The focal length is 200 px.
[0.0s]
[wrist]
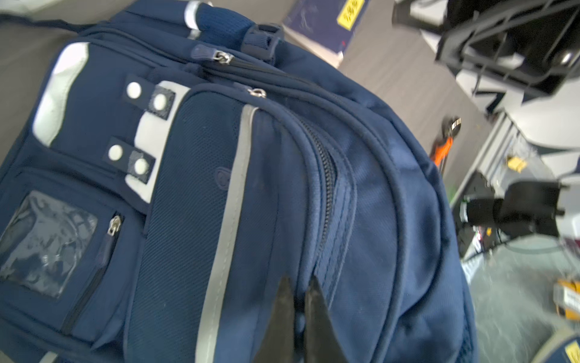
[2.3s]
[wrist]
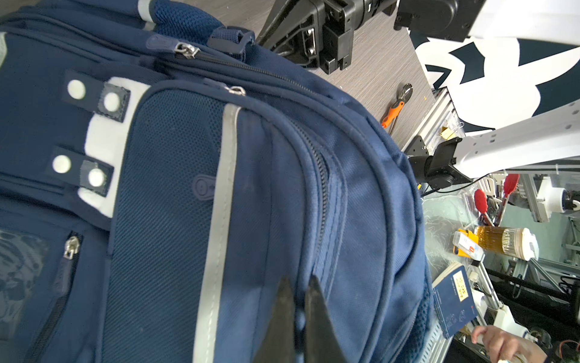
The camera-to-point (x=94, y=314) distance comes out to 14.6 cm.
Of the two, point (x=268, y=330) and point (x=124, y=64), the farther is point (x=124, y=64).
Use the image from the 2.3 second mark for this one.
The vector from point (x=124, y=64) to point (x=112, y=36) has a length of 2.7 cm.
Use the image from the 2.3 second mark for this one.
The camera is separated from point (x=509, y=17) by 17.1 cm.
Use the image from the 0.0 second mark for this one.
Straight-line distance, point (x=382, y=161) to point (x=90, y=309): 25.1 cm.
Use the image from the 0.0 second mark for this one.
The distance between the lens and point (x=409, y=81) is 46.7 cm.
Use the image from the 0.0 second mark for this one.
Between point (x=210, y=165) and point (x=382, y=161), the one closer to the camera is point (x=382, y=161).
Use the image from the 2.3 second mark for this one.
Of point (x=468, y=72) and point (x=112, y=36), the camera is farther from point (x=468, y=72).
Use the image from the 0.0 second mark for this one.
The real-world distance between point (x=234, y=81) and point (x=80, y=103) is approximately 17.6 cm.
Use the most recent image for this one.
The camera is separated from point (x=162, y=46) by 14.2 cm.
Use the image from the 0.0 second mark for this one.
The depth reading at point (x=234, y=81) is 16.2 cm.
